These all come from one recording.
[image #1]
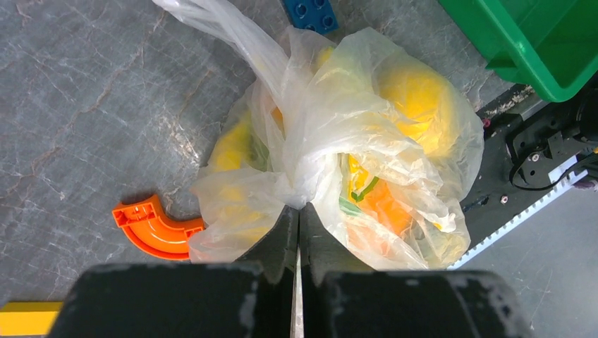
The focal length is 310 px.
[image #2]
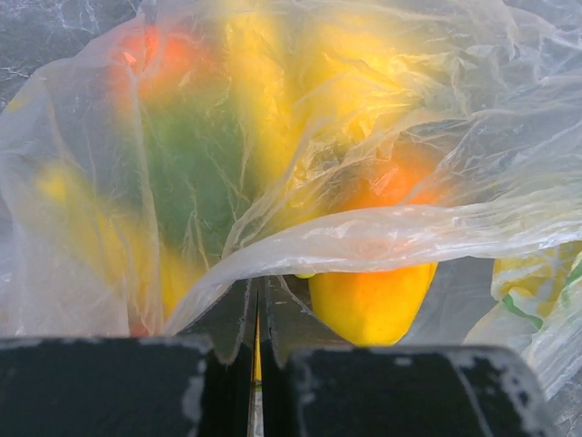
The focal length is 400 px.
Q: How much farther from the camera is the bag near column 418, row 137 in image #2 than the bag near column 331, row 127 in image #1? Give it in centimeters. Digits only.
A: 5.7
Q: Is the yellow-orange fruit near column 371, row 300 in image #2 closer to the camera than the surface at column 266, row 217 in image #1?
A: nope
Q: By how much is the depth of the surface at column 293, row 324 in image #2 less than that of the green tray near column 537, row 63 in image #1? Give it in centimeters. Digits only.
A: 14.7
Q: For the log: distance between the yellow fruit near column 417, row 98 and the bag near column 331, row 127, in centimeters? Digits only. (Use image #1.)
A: 8.2
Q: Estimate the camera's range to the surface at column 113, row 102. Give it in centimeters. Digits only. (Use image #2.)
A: 18.9
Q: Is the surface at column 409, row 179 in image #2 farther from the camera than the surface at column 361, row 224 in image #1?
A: yep
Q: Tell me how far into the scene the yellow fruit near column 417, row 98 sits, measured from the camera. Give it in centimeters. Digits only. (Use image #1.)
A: 19.9
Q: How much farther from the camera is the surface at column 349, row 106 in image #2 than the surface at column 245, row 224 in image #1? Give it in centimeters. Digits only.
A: 3.7
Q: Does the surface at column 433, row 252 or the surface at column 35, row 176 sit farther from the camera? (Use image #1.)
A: surface at column 35, row 176
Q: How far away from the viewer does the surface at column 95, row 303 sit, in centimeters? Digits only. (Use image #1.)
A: 3.1
